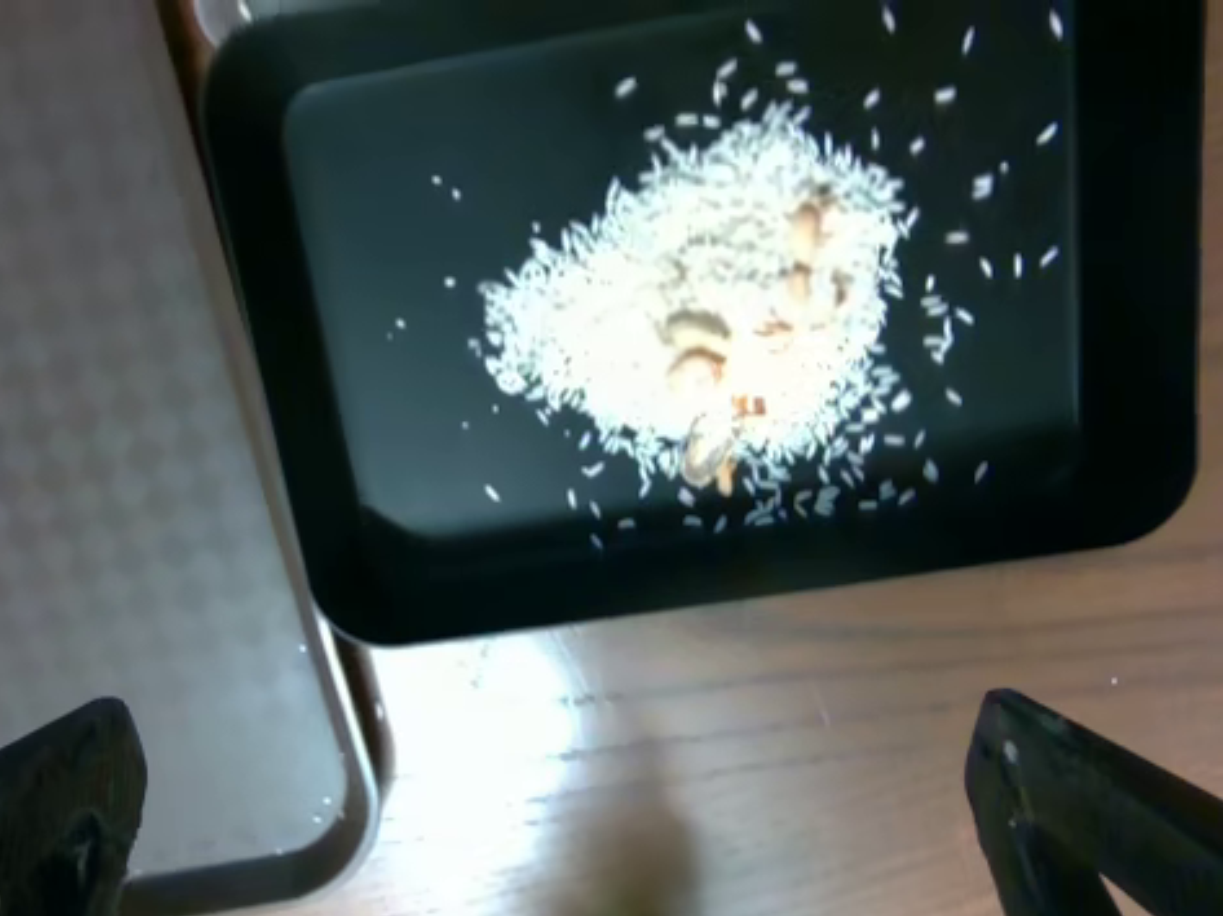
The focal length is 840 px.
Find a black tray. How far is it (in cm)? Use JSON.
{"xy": [365, 443], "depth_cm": 29.3}
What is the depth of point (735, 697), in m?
0.316
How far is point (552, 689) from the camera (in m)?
0.316
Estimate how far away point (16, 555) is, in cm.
30.4
